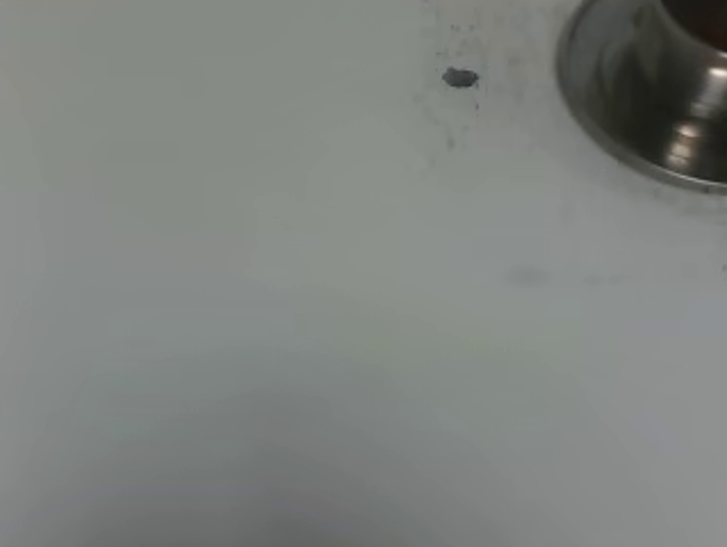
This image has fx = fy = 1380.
### Is it more than 1 metre from the camera to the spot at (573, 23)? Write 1 for yes and 0 for no.
0

### Is it more than 1 metre from the camera to the spot at (627, 363)? Write 1 for yes and 0 for no.
0

### Is it more than 0.2 metres from the camera to the spot at (35, 434)? Write 1 for yes and 0 for no.
1

### Is it more than 0.32 metres from the camera to the spot at (240, 46)? Write 1 for yes and 0 for no.
1

### Is it more than 0.2 metres from the camera to the spot at (484, 238)? Write 1 for yes and 0 for no.
1

